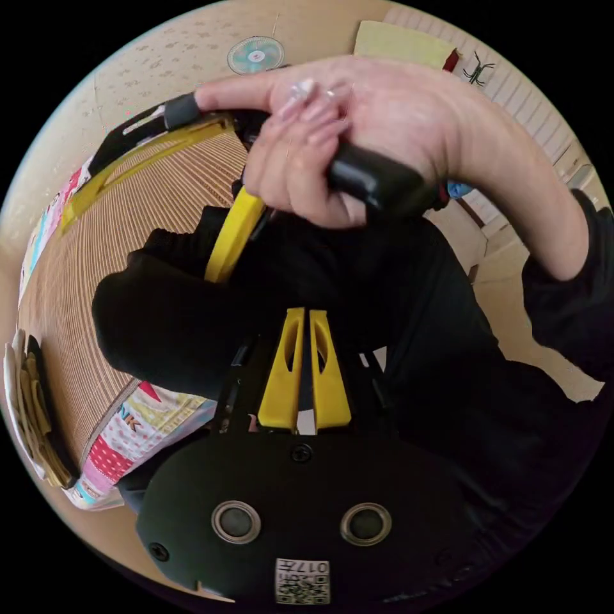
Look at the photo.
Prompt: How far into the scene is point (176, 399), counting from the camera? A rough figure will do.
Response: Somewhere near 18 centimetres.

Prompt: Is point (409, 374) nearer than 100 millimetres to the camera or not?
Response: nope

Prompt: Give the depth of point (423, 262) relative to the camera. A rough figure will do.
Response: The depth is 31 centimetres.

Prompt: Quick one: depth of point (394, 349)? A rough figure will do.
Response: I'd estimate 31 centimetres.

